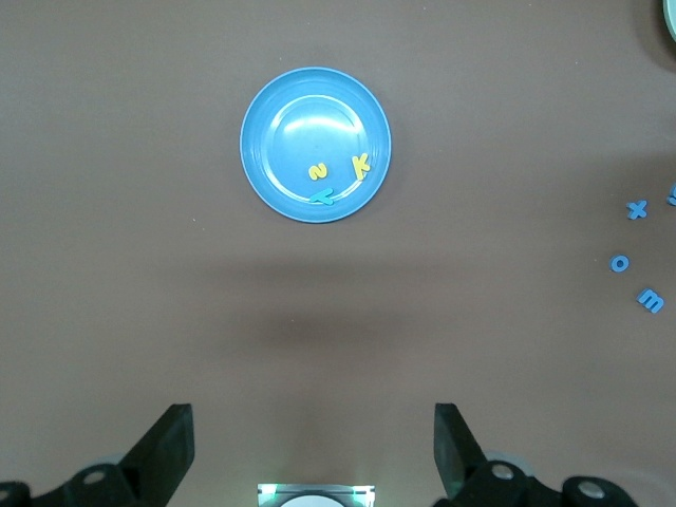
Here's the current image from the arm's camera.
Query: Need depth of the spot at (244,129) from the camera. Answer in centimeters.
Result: 53.4
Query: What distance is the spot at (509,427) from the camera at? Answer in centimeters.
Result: 65.6
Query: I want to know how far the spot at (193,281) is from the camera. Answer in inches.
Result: 23.4
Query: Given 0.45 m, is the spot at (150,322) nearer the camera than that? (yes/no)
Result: no
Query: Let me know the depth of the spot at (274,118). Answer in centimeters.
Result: 54.0
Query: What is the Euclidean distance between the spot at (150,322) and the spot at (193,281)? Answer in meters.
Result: 0.094
